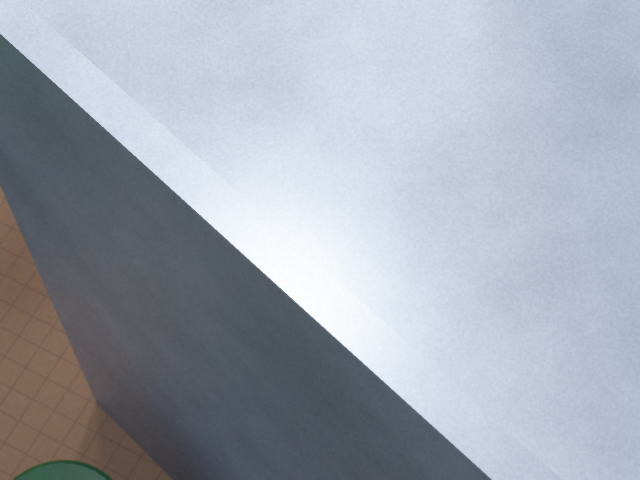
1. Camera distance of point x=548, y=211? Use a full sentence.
The camera's distance to point x=548, y=211 comes out to 12.5 in.
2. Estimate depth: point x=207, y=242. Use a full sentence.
Point x=207, y=242 has a depth from the camera of 12.9 in.
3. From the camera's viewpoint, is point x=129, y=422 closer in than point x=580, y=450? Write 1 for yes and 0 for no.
0
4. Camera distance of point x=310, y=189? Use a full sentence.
The distance between the lens and point x=310, y=189 is 12.6 in.
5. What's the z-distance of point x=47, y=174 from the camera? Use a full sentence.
Measured from the camera, point x=47, y=174 is 16.1 in away.
